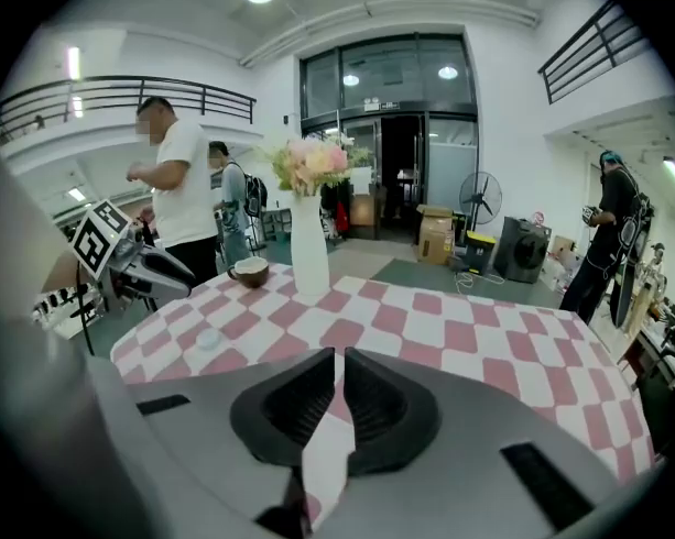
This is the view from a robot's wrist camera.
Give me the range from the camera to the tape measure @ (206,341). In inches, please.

Approx. 10.8 inches.

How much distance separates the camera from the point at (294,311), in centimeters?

Approx. 36.3 centimeters.

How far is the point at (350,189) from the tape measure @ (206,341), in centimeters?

Approx. 339.0 centimeters.

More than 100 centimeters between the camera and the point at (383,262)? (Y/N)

Y.

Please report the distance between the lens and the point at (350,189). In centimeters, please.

Approx. 313.7 centimeters.

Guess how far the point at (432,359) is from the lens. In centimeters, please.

Approx. 22.8 centimeters.

